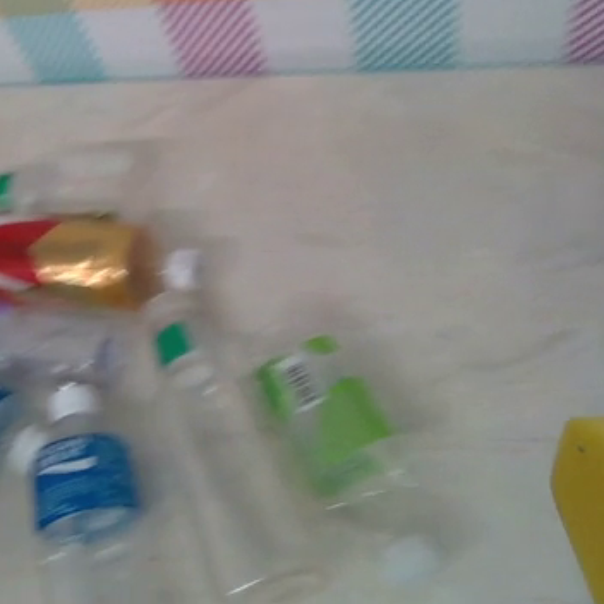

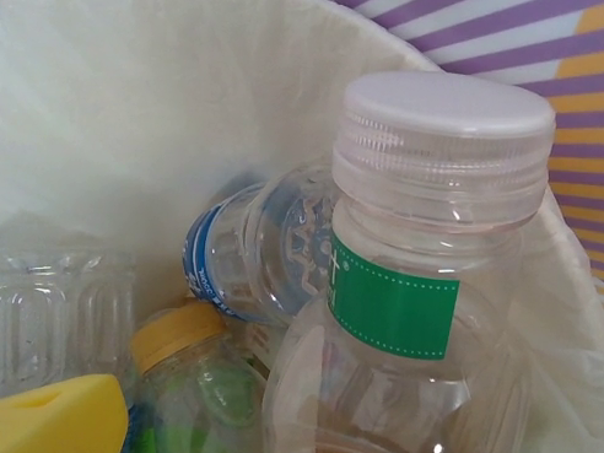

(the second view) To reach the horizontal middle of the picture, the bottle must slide left.
